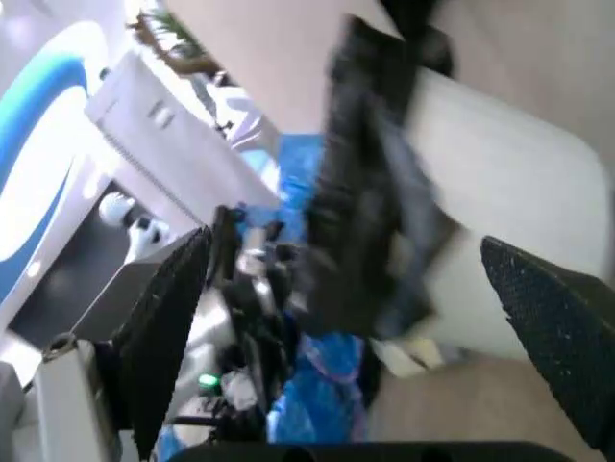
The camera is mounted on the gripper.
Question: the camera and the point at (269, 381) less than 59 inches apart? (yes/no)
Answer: yes

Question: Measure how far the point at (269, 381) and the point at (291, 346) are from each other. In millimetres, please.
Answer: Best guess: 86 millimetres.

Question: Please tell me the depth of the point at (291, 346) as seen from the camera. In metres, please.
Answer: The point at (291, 346) sits about 0.819 metres away.

